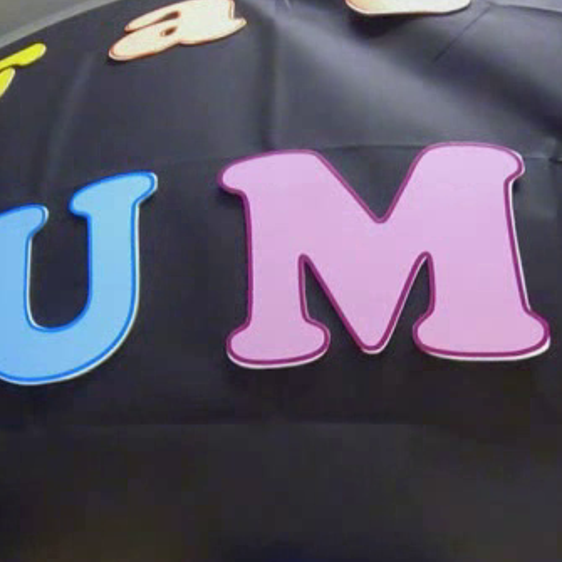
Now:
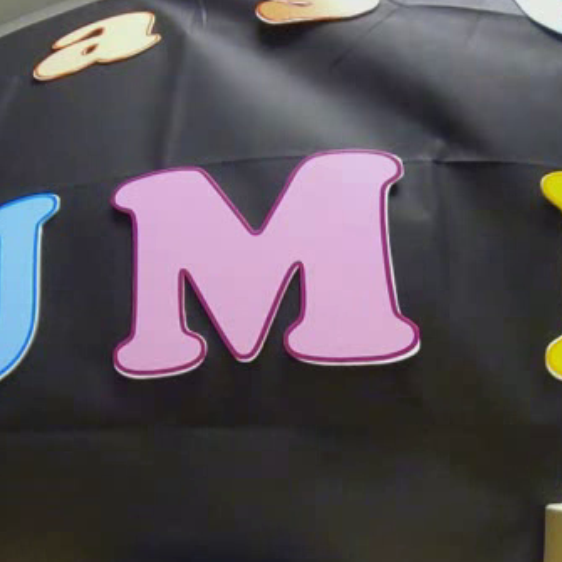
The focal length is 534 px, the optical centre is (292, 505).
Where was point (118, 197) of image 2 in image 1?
[226, 177]
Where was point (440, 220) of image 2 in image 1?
[561, 218]
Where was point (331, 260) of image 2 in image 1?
[459, 253]
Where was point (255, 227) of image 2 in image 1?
[379, 215]
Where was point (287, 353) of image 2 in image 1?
[416, 346]
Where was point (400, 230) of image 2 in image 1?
[525, 226]
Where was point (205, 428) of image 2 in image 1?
[323, 422]
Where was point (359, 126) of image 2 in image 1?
[474, 120]
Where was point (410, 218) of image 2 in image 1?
[534, 215]
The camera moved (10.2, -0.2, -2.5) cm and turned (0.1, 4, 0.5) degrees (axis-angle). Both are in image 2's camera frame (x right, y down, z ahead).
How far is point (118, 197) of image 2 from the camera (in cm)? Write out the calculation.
Match in image 1: (226, 177)
Lens distortion: too large to triangulate
Depth ≈ 57.0 cm
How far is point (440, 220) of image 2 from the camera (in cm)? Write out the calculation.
Match in image 1: (561, 218)
Lens distortion: too large to triangulate
Depth ≈ 52.5 cm
